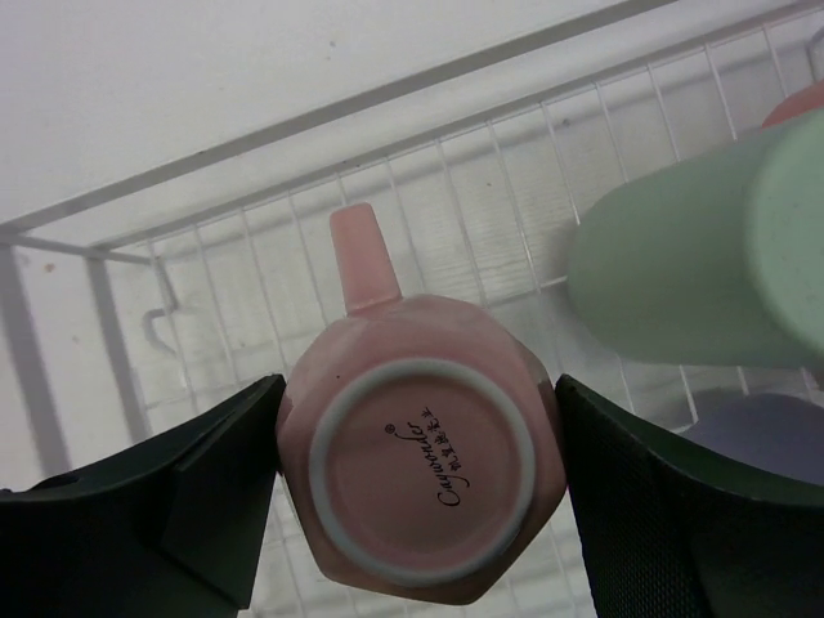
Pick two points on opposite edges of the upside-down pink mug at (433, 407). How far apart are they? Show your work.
Real span ~ 6.7 cm
Edge pixels: (384, 592), (462, 301)
Span in the image = sqrt((462 - 384)**2 + (592 - 301)**2) = 301 px
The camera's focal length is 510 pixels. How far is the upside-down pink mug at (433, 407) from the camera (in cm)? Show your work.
Depth = focal length * real span / span in the image = 510 * 6.7 / 301 = 11.4 cm
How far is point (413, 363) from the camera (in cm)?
9.8
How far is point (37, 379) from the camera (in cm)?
20.4
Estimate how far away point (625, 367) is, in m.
0.282
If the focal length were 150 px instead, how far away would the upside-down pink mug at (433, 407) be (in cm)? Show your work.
Depth = focal length * real span / span in the image = 150 * 6.7 / 301 = 3.3 cm
